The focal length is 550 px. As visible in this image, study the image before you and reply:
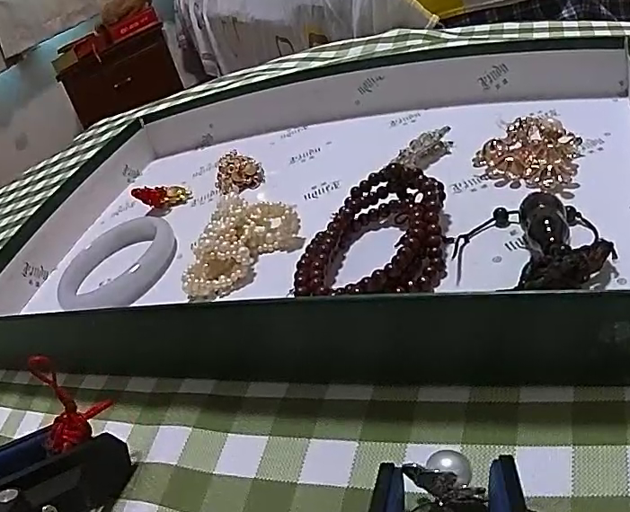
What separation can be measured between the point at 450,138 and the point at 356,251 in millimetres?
95

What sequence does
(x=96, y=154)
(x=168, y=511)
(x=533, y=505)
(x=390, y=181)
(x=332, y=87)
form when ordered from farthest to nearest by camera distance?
(x=96, y=154) > (x=332, y=87) > (x=390, y=181) > (x=168, y=511) > (x=533, y=505)

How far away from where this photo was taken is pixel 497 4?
558 millimetres

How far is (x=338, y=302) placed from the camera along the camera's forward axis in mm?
136

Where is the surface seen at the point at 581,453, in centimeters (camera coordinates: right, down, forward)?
(6.4, 4.7, 11.6)

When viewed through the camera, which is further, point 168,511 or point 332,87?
point 332,87

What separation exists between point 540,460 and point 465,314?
4.1cm

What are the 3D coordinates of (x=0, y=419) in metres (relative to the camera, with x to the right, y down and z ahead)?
(-0.149, 0.066, 0.217)

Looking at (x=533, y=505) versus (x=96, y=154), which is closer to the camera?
(x=533, y=505)

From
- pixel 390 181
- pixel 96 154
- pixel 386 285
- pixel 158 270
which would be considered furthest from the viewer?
pixel 96 154

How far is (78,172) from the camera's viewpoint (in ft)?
1.104

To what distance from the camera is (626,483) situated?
105mm

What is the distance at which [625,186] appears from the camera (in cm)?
19.3

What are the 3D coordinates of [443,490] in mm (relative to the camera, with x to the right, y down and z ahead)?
(27, 51, 110)

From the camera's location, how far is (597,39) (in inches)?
9.83

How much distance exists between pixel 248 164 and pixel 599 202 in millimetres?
180

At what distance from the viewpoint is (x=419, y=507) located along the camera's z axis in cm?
12.0

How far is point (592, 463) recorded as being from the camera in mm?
112

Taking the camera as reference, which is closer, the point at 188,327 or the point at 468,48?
the point at 188,327

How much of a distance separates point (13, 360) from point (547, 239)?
0.775ft

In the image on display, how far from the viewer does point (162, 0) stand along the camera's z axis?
221.5 centimetres

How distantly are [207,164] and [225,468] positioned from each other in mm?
231

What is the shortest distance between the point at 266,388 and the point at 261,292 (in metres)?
0.050
